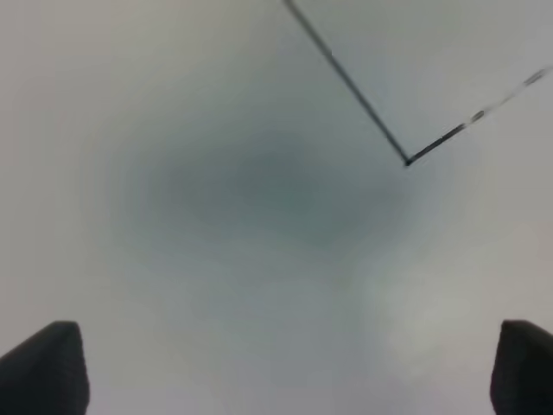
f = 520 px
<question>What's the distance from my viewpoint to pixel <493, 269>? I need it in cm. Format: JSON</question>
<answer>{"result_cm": 29.2}</answer>
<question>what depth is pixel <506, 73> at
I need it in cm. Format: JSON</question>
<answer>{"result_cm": 28.6}</answer>
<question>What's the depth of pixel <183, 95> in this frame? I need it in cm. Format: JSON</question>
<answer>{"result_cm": 30.9}</answer>
